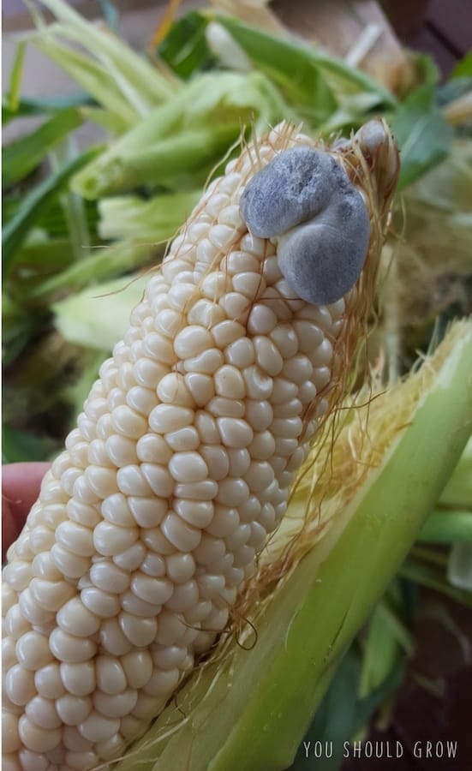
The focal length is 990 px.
point-to-point distance the green leaf at (303,71)–the green corn husk at (185,135) (inches) ... 3.2
the green leaf at (303,71) depth from viewpoint (inches) ... 20.8
